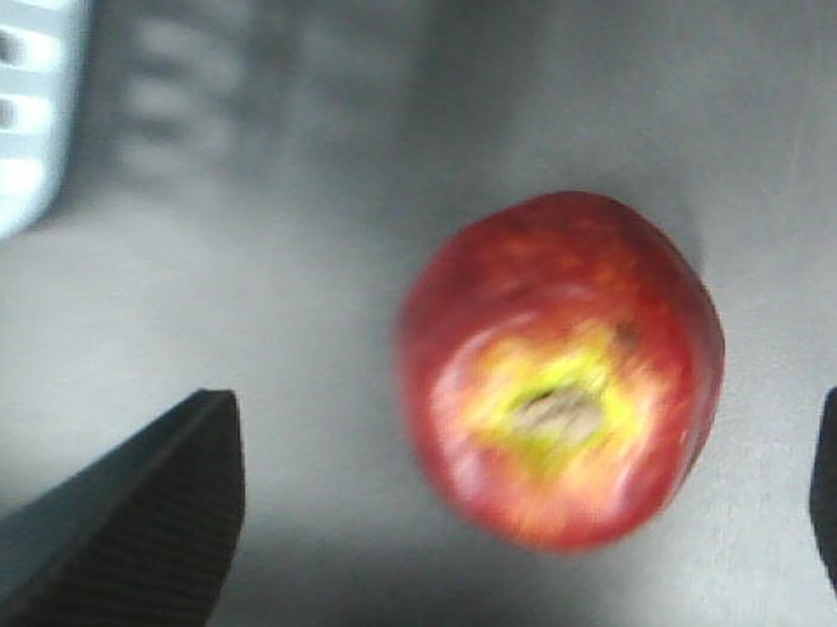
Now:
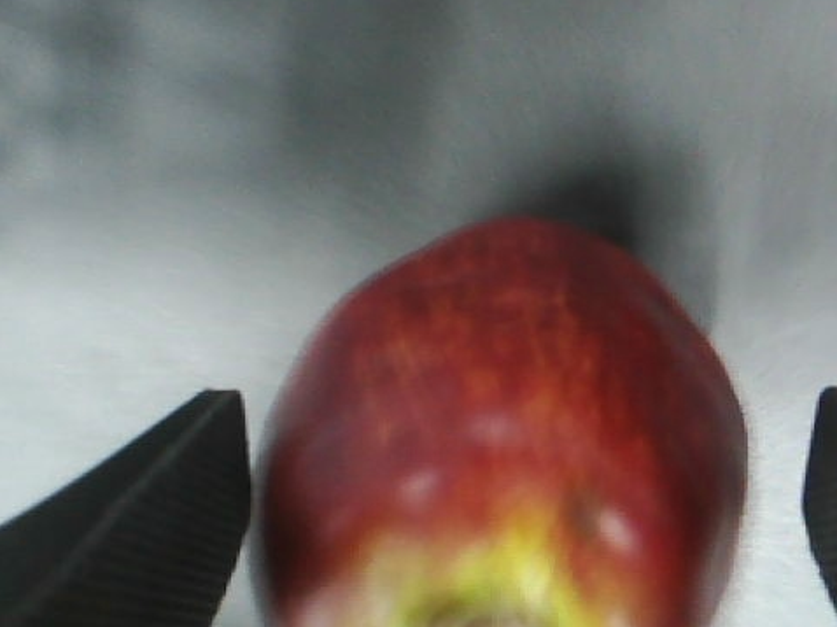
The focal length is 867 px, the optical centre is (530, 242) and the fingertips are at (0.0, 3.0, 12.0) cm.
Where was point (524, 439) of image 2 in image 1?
[593, 296]
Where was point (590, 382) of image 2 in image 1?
[633, 272]
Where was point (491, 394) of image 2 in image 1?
[573, 271]
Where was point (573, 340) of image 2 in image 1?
[622, 250]
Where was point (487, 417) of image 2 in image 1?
[571, 283]
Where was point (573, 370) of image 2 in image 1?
[620, 262]
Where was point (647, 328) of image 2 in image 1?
[663, 253]
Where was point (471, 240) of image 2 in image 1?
[551, 198]
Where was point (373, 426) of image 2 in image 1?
[500, 282]
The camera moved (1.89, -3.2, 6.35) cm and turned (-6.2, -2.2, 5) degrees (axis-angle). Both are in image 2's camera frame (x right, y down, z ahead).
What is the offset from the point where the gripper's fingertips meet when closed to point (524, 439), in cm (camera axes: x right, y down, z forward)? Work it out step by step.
In image 1: (593, 296)
Lens distortion: small
With the camera's turn undone = (593, 296) rotated by (6.2, 2.2, -5) degrees = (627, 195)
Disparity in y = 195 − 439 = -244 px
Pixels from centre = 195 − 242 = -47 px
Depth = (focal length × move down − pixels from centre × move ahead) ÷ disparity = (867 × (-3.2) − (-47) × 6.35) ÷ (-244) = (-2774.4 − (-298.45)) ÷ (-244) = -2475.95 ÷ (-244) = 10.1 cm
Right of the camera = (x − centre x) × depth ÷ focal length = (524 − 530) × 10.1 ÷ 867 = -0.1 cm
Down from the camera = (y − centre y) × depth ÷ focal length = (439 − 242) × 10.1 ÷ 867 = 2.3 cm
From the fingertips = (right, down, depth) − fingertips = (-0.1, 2.3, 10.1) − (0.0, 3.0, 12.0) = (-0.1, -0.7, -1.9) cm
Would the fingertips close on that exact spot? maybe
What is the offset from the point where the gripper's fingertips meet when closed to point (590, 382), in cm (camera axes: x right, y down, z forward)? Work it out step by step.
In image 1: (633, 272)
Lens distortion: small
With the camera's turn undone = (633, 272) rotated by (6.2, 2.2, -5) degrees = (665, 167)
Disparity in y = 167 − 382 = -215 px
Pixels from centre = 167 − 242 = -75 px
Depth = (focal length × move down − pixels from centre × move ahead) ÷ disparity = (867 × (-3.2) − (-75) × 6.35) ÷ (-215) = (-2774.4 − (-476.25)) ÷ (-215) = -2298.15 ÷ (-215) = 10.7 cm
Right of the camera = (x − centre x) × depth ÷ focal length = (590 − 530) × 10.7 ÷ 867 = 0.7 cm
Down from the camera = (y − centre y) × depth ÷ focal length = (382 − 242) × 10.7 ÷ 867 = 1.7 cm
From the fingertips = (right, down, depth) − fingertips = (0.7, 1.7, 10.7) − (0.0, 3.0, 12.0) = (0.7, -1.3, -1.3) cm
Would the fingertips close on that exact spot? maybe
